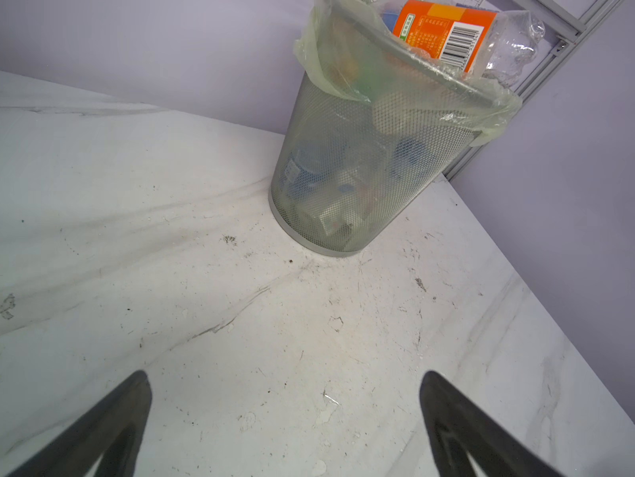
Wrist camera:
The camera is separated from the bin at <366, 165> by 33.6 centimetres.
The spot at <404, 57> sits 24.1 centimetres from the camera.
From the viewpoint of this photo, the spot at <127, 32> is 42.6 centimetres away.
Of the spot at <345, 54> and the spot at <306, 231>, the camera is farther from the spot at <306, 231>.
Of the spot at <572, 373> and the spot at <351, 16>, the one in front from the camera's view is the spot at <351, 16>.
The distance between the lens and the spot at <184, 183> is 41.8 centimetres.
